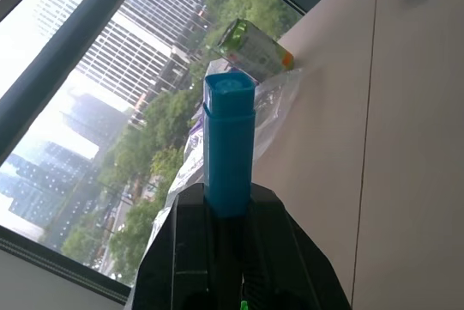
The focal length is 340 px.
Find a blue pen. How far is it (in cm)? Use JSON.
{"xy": [228, 142], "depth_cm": 7.4}
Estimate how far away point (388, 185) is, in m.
0.24
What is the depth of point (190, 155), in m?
0.51
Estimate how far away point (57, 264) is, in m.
0.68
